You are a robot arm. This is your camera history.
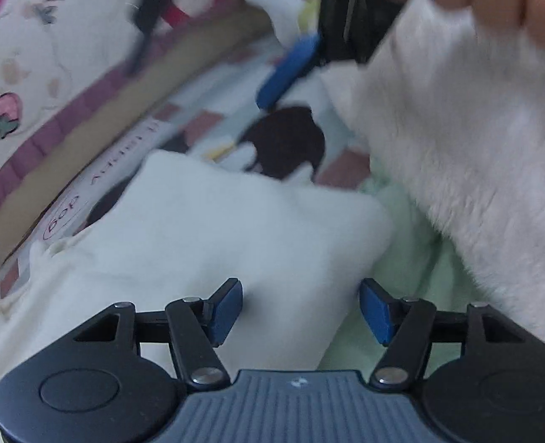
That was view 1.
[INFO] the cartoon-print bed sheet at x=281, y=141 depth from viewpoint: 13.9 inches
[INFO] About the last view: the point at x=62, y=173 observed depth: 19.7 inches
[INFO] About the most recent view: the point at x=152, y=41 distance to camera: 20.2 inches
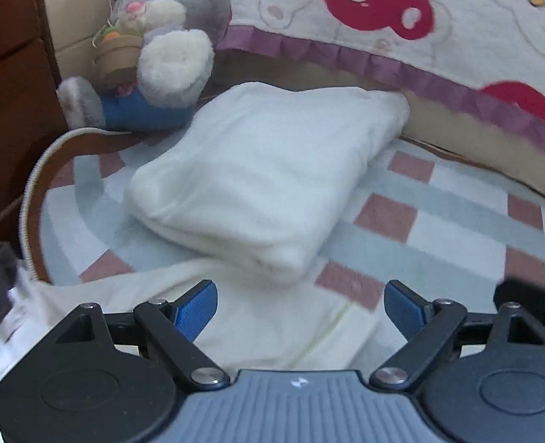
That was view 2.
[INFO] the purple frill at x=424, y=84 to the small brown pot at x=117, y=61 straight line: 19.4 inches
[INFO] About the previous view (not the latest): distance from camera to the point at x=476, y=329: 2.8 inches
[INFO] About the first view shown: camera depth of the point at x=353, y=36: 5.9 inches
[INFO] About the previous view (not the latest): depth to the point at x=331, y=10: 5.4 inches
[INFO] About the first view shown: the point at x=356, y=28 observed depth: 5.7 inches
